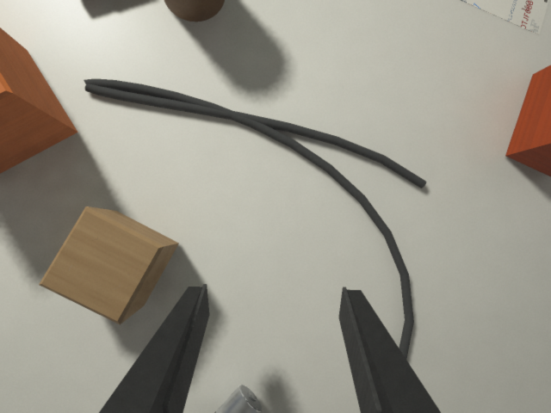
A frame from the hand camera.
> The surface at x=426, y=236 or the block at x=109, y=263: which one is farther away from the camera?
It would be the surface at x=426, y=236.
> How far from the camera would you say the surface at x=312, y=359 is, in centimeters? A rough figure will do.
I'd say 15 cm.
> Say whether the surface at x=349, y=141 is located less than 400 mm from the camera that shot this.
Yes.
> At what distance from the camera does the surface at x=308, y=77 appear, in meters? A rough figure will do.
About 0.16 m.
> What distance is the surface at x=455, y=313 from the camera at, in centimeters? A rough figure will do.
16 cm, roughly.
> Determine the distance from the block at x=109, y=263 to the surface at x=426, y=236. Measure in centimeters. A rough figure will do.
About 15 cm apart.
